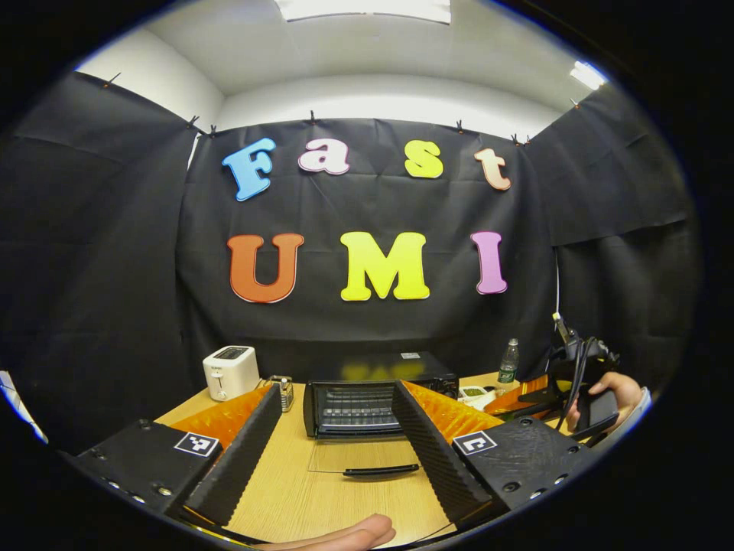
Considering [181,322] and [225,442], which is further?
[181,322]

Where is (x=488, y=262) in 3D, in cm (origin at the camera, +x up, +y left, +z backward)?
(6.3, -49.7, -91.3)

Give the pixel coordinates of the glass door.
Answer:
(362, 459)

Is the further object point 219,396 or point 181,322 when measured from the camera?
point 181,322

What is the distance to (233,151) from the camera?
0.88 meters

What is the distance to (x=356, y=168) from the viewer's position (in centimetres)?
94.6

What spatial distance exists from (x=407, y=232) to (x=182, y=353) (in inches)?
41.77

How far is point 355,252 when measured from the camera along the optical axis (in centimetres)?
90.1

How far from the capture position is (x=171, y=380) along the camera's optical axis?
63.7 centimetres

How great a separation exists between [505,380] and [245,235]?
1074 millimetres

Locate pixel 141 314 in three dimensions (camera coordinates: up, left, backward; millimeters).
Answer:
(-149, 771, -562)

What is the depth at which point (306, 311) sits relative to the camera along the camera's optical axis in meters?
0.84

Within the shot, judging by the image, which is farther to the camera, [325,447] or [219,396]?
[219,396]

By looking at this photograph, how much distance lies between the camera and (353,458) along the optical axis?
36.8 cm

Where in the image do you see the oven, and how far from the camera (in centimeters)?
(362,398), 58.9 centimeters

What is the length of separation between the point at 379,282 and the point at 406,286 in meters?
0.10

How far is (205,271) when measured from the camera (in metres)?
0.78

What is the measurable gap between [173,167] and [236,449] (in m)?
1.14

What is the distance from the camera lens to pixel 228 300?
0.81m
